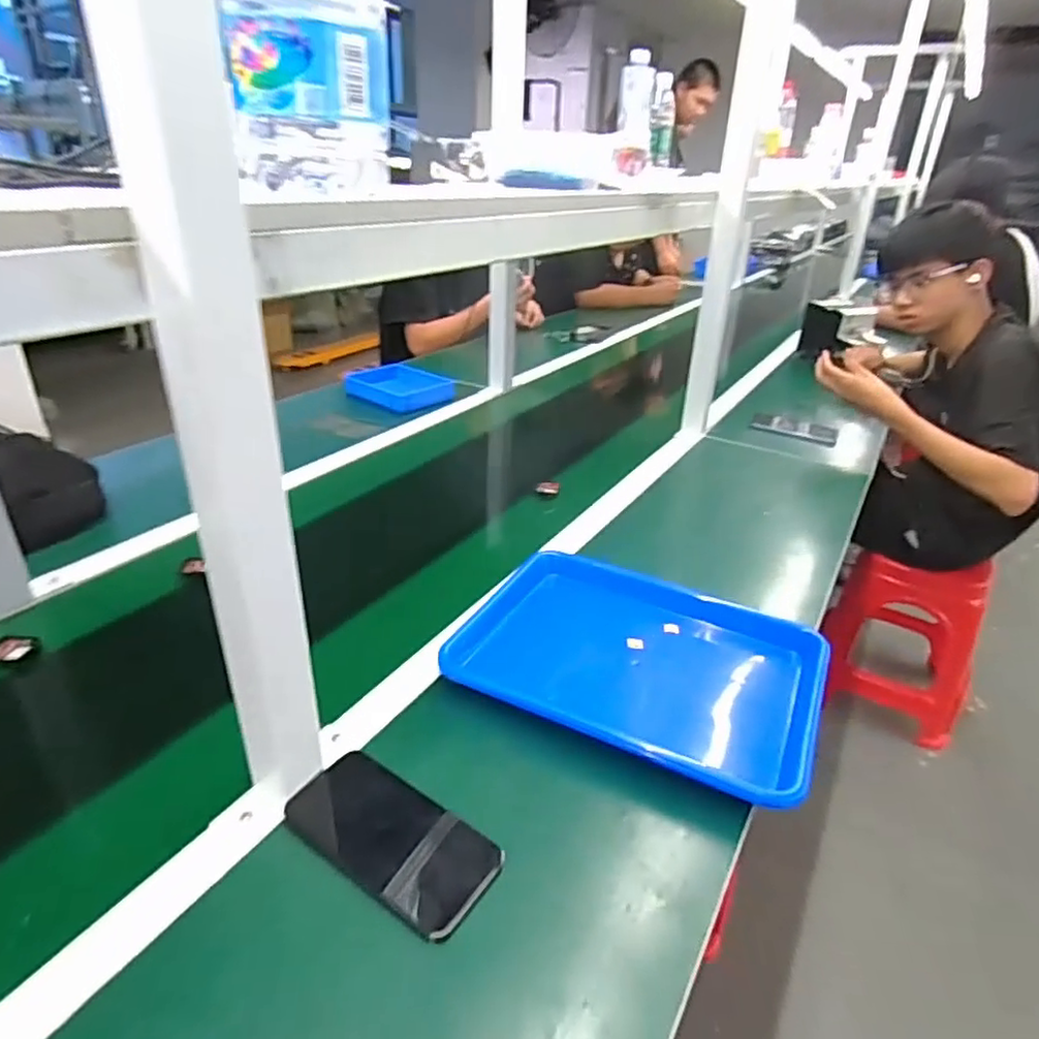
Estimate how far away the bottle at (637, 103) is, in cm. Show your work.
Edge pixels: (639, 47), (629, 175)
True size parallel to the image plane ~ 25.6 cm
Size in the image = sqrt((639 - 629)**2 + (175 - 47)**2) = 128 px
Focal length ~ 660 px
Distance from the camera = focal length * true size / size in the image = 660 * 25.6 / 128 = 132.0 cm
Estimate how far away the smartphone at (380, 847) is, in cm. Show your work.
Edge pixels: (314, 777), (475, 904)
True size parallel to the image plane ~ 15.2 cm
Size in the image = sqrt((475 - 314)**2 + (904 - 777)**2) = 205 px
Distance from the camera = focal length * true size / size in the image = 660 * 15.2 / 205 = 48.9 cm
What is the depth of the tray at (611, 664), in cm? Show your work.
Edge pixels: (446, 642), (810, 789)
True size parallel to the image plane ~ 39.7 cm
Size in the image = sqrt((810 - 446)**2 + (789 - 642)**2) = 393 px
Distance from the camera = focal length * true size / size in the image = 660 * 39.7 / 393 = 66.7 cm
